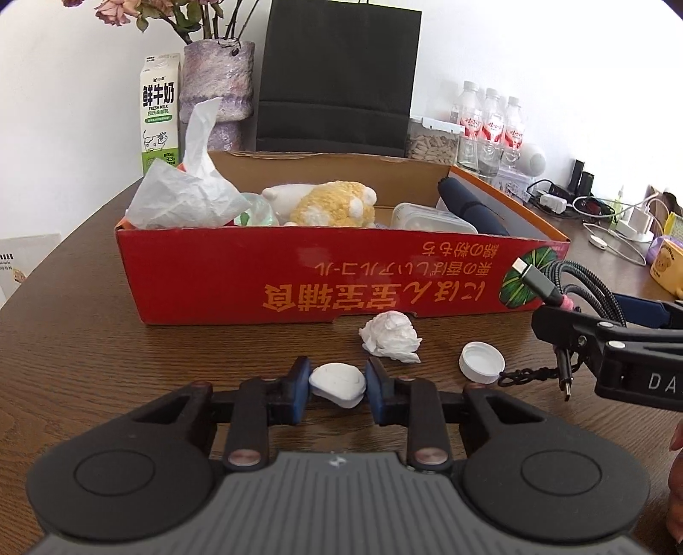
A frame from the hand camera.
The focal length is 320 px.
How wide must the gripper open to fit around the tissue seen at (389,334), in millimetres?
My estimate is 37 millimetres.
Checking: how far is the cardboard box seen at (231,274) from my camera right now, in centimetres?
The depth is 17.7 centimetres.
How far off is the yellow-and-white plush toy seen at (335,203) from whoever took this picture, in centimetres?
The camera is 23.4 centimetres from the yellow-and-white plush toy seen at (335,203).
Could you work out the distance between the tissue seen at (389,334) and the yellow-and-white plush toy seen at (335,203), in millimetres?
~108 millimetres
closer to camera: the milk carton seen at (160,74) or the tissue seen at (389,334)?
Looks like the tissue.
